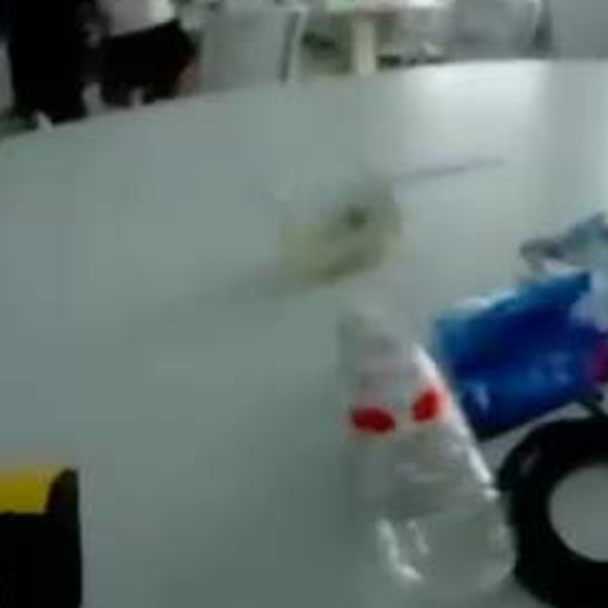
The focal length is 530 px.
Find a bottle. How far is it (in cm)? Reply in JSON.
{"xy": [446, 551], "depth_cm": 20.2}
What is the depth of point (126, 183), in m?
0.612
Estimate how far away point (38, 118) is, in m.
1.938
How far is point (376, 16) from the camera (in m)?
3.366
